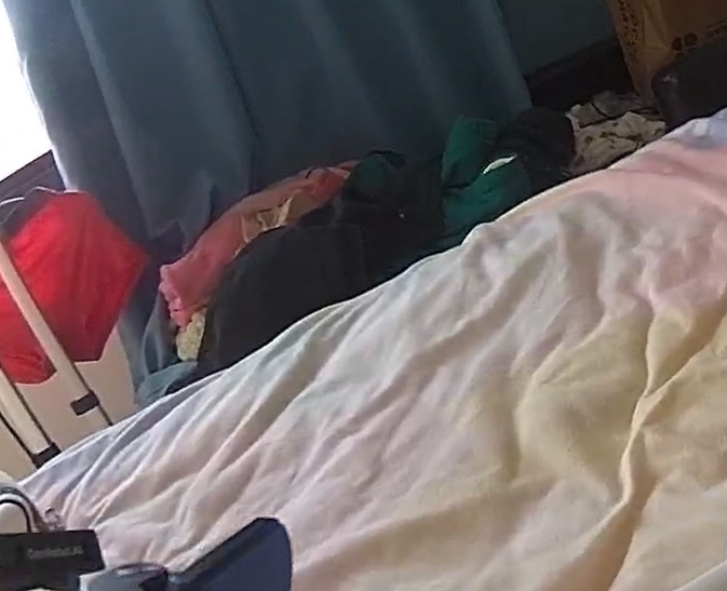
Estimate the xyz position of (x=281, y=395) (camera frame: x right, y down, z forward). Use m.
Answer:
(-0.059, 0.070, 0.570)

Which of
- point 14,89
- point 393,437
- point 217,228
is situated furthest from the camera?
point 14,89

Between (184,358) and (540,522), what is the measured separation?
1138mm

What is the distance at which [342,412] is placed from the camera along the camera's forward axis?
0.508 metres

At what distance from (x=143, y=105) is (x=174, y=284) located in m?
0.380

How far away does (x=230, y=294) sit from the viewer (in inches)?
45.63

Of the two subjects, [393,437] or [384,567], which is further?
[393,437]

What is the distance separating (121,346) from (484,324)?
1158mm

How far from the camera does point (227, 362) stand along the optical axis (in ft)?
3.812

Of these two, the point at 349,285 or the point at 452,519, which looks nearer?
the point at 452,519

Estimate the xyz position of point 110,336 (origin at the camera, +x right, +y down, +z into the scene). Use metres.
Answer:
(-0.495, 0.074, 1.513)

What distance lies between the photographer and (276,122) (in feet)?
5.253

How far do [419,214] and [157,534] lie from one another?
2.666ft

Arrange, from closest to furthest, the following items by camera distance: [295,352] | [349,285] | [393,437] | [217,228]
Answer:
1. [393,437]
2. [295,352]
3. [349,285]
4. [217,228]

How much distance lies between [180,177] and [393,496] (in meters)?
1.250

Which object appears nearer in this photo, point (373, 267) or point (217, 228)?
point (373, 267)

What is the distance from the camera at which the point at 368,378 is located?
0.531m

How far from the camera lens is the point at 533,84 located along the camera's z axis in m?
1.657

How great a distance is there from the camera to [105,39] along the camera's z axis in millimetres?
1479

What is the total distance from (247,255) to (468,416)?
31.24 inches

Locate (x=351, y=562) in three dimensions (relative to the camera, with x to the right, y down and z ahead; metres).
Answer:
(-0.008, 0.124, 0.363)

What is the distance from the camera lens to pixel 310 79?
1596 millimetres

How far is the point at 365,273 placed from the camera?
1.137 m
